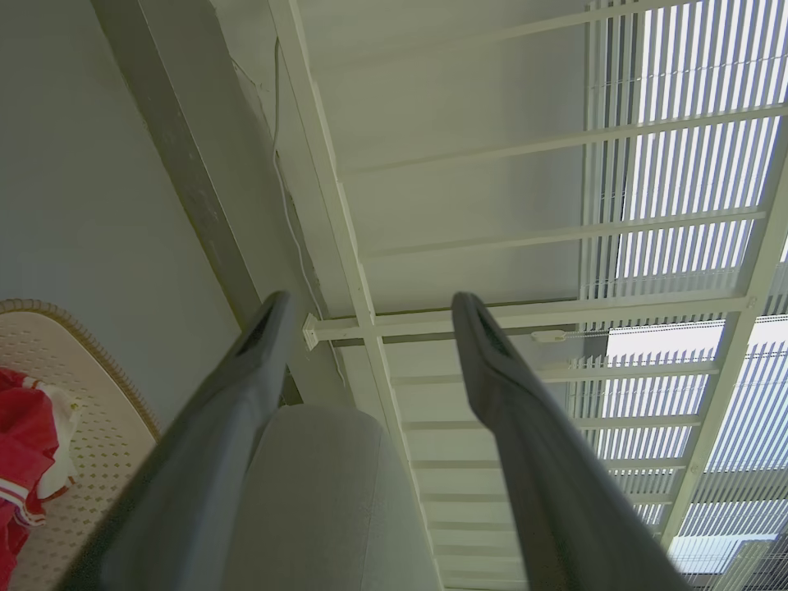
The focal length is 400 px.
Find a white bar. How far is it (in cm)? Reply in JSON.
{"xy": [545, 236], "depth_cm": 81.8}
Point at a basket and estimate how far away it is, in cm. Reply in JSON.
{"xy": [34, 341], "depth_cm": 36.5}
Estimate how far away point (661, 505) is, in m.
1.216
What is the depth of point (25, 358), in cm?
37.9
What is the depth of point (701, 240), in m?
0.836
